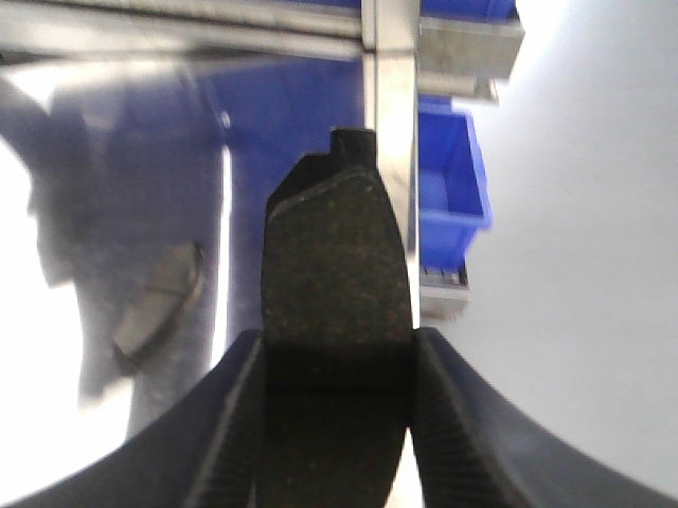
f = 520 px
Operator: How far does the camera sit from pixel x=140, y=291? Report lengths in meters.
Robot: 0.380 m.
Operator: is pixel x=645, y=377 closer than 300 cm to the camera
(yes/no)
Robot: Yes.
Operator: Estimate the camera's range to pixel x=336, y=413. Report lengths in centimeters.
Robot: 11.9 cm.
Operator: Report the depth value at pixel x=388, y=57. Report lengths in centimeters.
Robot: 60.1 cm.
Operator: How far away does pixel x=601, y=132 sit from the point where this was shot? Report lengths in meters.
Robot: 1.821 m.
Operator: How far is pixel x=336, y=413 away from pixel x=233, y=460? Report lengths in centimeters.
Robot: 4.3 cm.
